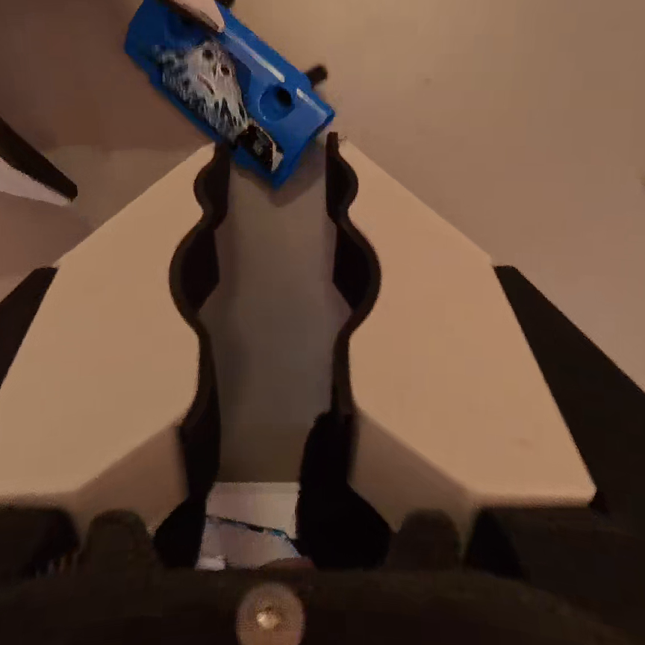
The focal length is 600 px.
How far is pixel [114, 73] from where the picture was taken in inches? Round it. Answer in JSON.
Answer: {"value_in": 6}
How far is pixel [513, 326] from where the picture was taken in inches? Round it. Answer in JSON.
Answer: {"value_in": 3}
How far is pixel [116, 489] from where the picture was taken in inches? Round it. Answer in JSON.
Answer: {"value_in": 3}
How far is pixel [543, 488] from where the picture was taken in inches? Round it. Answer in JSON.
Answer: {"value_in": 3}
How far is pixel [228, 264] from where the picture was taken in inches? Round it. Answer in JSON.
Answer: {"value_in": 6}
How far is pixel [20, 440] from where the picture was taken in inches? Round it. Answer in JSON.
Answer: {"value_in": 3}
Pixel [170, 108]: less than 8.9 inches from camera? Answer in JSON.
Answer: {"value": true}
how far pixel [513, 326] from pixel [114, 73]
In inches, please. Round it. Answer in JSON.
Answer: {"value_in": 5}
